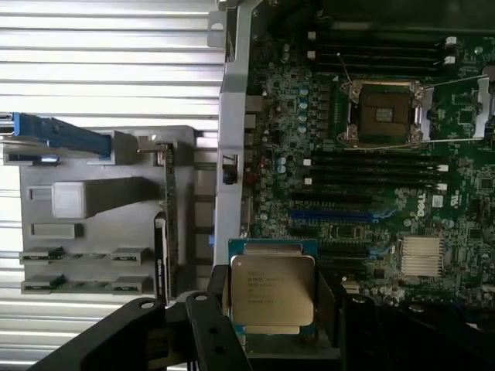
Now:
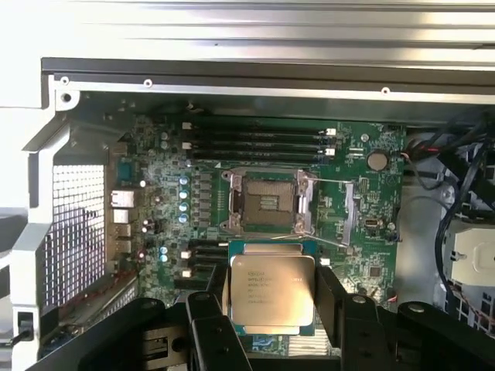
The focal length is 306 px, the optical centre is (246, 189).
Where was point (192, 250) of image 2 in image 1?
[311, 159]
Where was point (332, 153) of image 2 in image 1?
[452, 61]
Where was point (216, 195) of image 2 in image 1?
[333, 108]
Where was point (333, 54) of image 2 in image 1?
out of view
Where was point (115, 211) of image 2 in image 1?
hidden
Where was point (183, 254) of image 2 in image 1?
[306, 161]
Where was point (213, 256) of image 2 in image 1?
[328, 168]
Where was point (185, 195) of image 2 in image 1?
[305, 105]
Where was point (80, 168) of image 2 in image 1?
hidden
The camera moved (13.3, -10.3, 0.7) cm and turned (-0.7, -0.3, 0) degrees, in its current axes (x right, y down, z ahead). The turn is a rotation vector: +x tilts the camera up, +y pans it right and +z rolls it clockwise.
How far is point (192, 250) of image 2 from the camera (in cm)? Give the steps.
Match in image 1: (311, 159)
Lens distortion: small
With the camera's turn undone = (311, 159) rotated by (0.7, 0.3, 0) degrees = (313, 155)
Parallax in x = 313 - 192 = 121 px
Pixels from centre = 313 - 246 = 67 px
Depth = (focal length * move right - pixels from centre * move ahead) / parallax = (306 * 13.3 - 67 * 0.7) / 121 = (4069.8 - 46.9) / 121 = 4022.9 / 121 = 33.2 cm
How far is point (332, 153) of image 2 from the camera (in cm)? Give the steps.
Match in image 1: (452, 61)
Lens distortion: small
With the camera's turn undone = (452, 61) rotated by (0.7, 0.3, 0) degrees = (455, 56)
Parallax in x = 455 - 332 = 123 px
Pixels from centre = 455 - 246 = 209 px
Depth = (focal length * move right - pixels from centre * move ahead) / parallax = (306 * 13.3 - 209 * 0.7) / 123 = (4069.8 - 146.3) / 123 = 3923.5 / 123 = 31.9 cm
